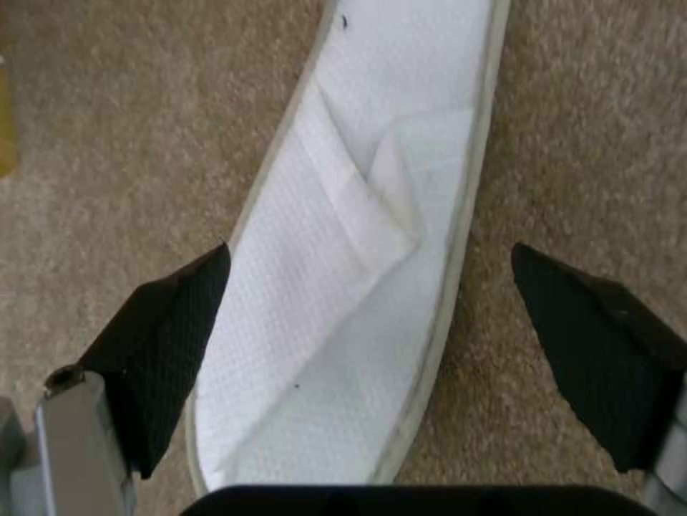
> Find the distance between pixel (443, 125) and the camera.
approx. 147 mm
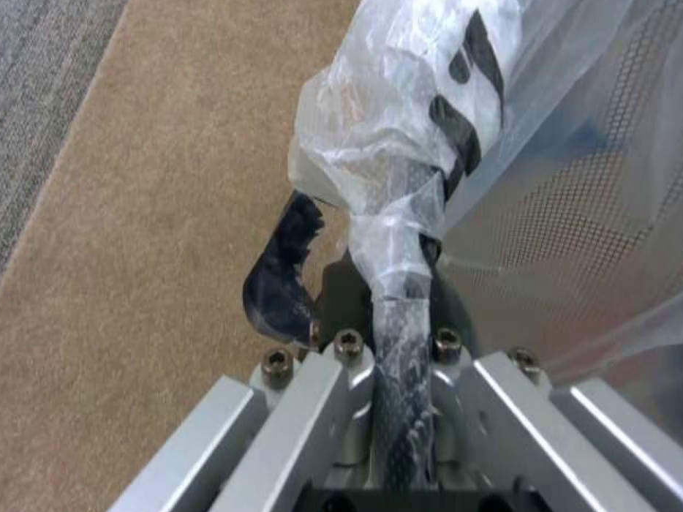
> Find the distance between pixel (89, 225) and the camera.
approx. 408 mm
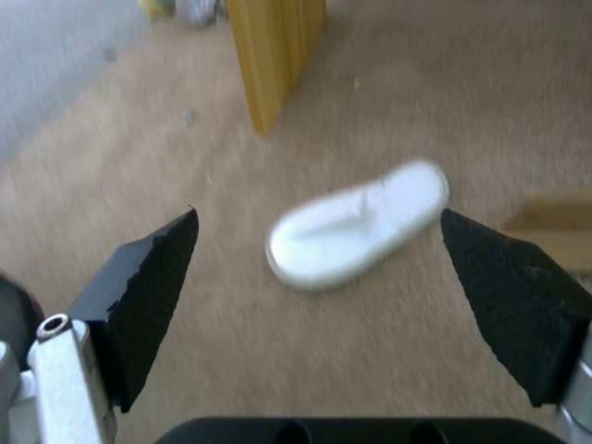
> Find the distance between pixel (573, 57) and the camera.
approx. 534 mm
